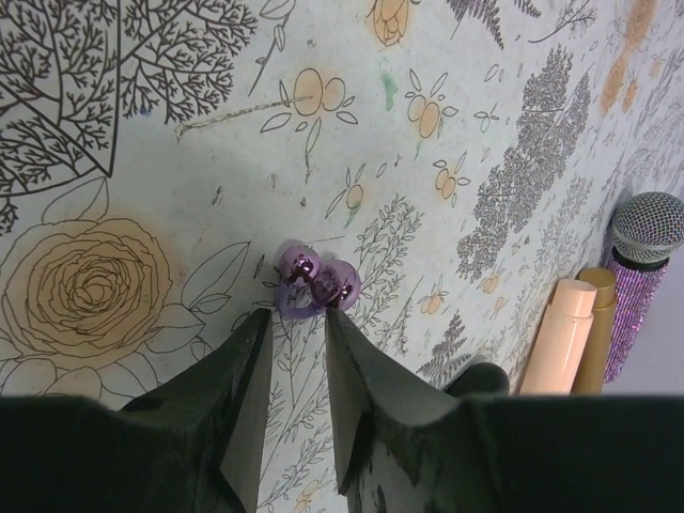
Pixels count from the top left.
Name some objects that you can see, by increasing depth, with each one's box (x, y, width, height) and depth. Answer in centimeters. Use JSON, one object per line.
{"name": "purple hair tie", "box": [275, 245, 85, 75], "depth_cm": 15.4}
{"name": "peach bottle", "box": [520, 279, 76, 115], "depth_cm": 33.1}
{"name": "gold tube", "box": [571, 267, 46, 127], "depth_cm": 41.9}

